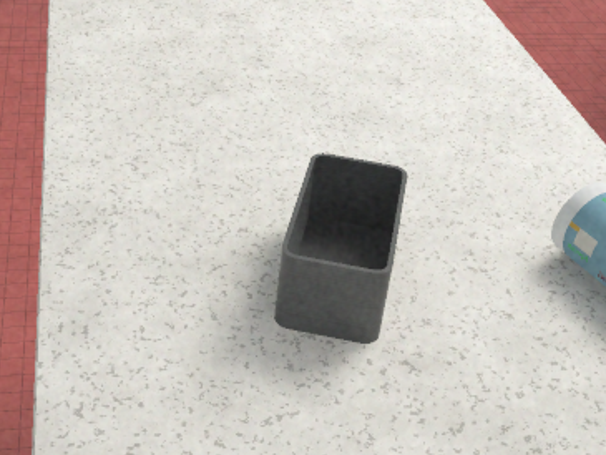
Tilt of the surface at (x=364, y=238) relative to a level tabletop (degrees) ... 0°
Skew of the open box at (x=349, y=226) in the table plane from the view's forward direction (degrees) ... 6°
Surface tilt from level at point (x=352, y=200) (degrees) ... 90°
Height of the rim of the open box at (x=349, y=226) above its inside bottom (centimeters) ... 6.7 cm
